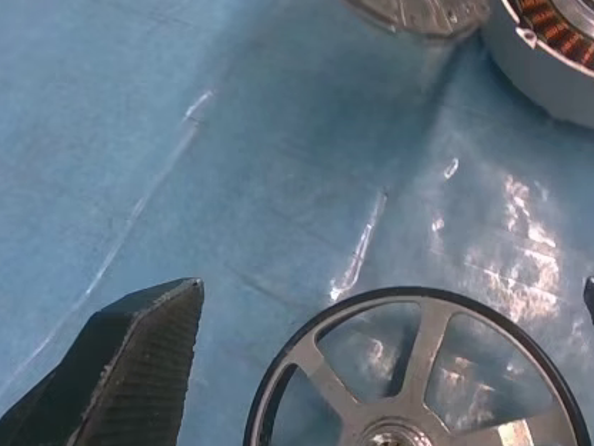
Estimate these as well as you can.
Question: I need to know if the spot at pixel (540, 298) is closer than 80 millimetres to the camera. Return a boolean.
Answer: false

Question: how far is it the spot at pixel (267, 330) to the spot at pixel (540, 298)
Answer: I'd say 80 millimetres.

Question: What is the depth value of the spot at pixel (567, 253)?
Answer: It's 159 millimetres away.

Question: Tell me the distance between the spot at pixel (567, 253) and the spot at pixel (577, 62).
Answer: Looks like 54 millimetres.

